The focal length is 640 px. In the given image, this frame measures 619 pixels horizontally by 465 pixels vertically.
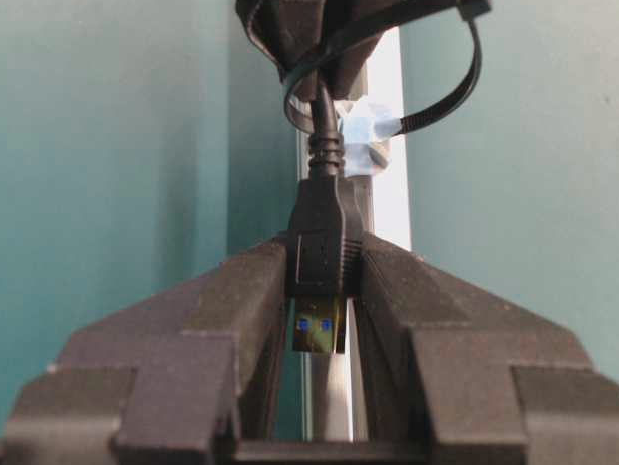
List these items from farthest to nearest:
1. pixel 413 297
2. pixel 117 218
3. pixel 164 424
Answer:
pixel 117 218 → pixel 413 297 → pixel 164 424

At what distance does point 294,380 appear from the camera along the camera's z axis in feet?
0.59

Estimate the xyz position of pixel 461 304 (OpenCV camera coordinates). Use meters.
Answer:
(0.022, 0.010, 0.092)

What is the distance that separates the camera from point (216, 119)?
198mm

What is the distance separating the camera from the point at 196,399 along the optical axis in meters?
0.07

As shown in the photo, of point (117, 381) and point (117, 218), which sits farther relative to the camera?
point (117, 218)

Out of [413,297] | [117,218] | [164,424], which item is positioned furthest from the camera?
[117,218]

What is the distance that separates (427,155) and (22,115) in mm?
126

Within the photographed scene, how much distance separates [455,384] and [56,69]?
17.1 cm

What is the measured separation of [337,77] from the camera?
0.519 ft

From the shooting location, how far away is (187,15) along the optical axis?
0.20 meters

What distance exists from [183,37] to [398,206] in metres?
0.09

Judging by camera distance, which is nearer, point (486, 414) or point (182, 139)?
point (486, 414)

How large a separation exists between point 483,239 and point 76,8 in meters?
0.15

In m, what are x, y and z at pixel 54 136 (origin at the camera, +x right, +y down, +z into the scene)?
(-0.078, -0.029, 0.192)

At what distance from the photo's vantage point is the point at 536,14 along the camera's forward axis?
21.6 cm

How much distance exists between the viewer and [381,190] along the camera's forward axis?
6.93 inches

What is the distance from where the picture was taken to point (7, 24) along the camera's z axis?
19.7 centimetres

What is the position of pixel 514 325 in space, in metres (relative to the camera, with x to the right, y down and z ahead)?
(0.027, 0.012, 0.083)

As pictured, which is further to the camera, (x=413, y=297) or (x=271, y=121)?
(x=271, y=121)

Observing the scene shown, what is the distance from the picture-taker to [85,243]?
0.19 metres

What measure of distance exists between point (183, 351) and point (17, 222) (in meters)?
0.13
